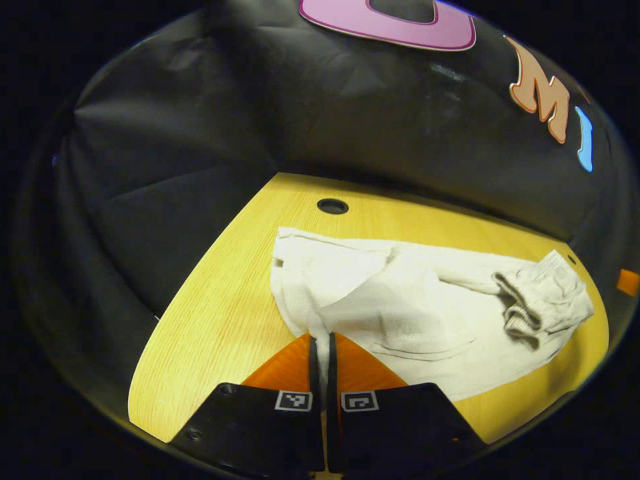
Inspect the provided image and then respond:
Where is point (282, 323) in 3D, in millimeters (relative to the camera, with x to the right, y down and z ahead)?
(-34, 84, 176)

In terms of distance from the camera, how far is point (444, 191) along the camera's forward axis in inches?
14.74

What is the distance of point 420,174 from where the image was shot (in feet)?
1.166

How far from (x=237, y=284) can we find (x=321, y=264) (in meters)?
0.094

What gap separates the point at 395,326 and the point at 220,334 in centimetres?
15.2

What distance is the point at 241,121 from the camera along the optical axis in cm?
30.8

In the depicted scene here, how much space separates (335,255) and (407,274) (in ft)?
0.276

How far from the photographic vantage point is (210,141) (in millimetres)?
311

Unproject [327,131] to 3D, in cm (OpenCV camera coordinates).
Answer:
(1.0, -20.6, 31.5)

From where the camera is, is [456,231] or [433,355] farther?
[456,231]

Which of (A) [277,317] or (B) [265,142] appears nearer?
(A) [277,317]

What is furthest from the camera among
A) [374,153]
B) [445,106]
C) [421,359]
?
[374,153]

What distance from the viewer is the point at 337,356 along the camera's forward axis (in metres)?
0.109

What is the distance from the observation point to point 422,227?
1.109 ft

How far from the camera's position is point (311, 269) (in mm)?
221

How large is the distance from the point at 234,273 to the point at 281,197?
0.198 meters

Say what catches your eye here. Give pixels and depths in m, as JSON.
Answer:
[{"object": "table", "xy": [214, 313], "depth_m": 0.173}]

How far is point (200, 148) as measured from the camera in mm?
310
